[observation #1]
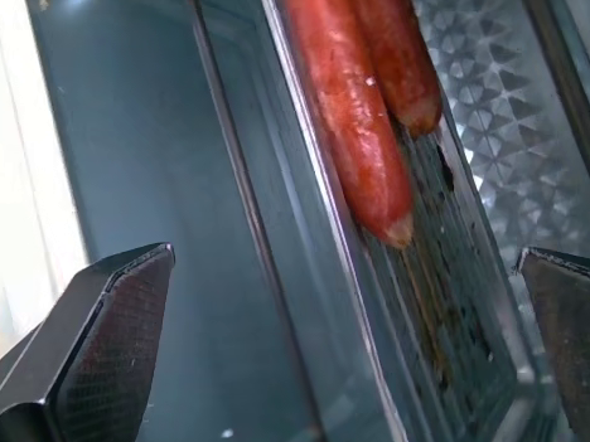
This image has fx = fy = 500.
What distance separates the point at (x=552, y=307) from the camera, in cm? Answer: Around 9.3 cm.
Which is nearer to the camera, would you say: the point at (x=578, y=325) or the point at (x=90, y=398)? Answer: Going with the point at (x=90, y=398).
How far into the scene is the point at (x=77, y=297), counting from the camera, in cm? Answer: 7.1 cm, roughly.
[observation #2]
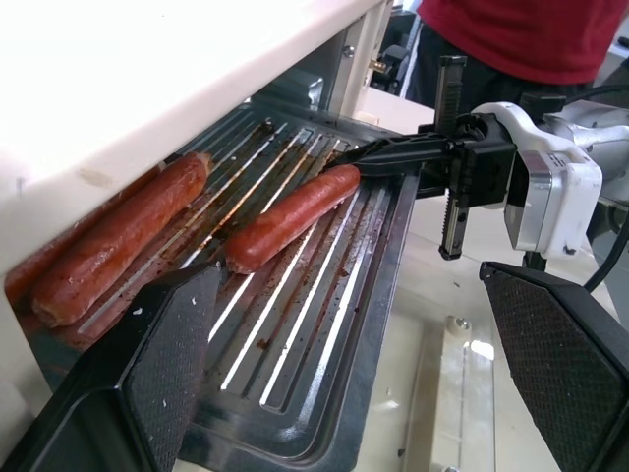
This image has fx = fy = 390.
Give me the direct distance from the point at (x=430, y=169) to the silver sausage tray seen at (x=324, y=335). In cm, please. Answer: Just about 13.4 cm.
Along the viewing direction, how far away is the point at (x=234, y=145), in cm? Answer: 24.1 cm or so.
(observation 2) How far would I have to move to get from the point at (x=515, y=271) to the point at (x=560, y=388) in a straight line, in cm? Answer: 2.8 cm or so.
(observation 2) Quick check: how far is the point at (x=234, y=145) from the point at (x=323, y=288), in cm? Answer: I get 12.2 cm.
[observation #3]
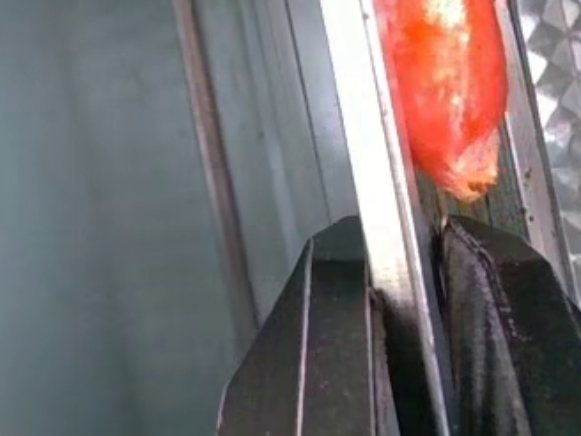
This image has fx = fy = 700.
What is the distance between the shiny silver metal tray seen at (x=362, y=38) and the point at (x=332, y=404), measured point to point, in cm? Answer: Around 4.6 cm.
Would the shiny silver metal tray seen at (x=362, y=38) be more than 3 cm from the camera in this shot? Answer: Yes.
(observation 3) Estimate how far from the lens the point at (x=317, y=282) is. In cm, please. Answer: 7.7 cm.
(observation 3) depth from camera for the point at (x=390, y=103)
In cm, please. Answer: Roughly 8.5 cm from the viewpoint.
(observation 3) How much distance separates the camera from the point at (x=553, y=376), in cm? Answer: Approximately 6.4 cm.
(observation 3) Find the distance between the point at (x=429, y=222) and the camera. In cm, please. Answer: Depth: 8.4 cm.
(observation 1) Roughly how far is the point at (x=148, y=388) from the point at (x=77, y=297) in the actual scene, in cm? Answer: About 2.0 cm apart.
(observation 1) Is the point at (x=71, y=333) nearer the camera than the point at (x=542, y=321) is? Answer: Yes.
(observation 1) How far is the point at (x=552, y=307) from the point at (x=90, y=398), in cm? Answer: My estimate is 8.0 cm.
